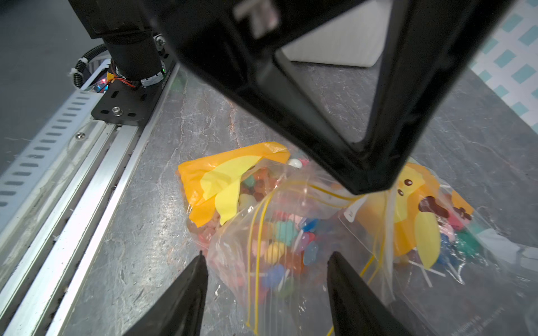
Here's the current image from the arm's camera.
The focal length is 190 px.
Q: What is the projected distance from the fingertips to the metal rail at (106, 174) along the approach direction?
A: 5.1in
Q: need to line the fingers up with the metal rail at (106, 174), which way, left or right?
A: left
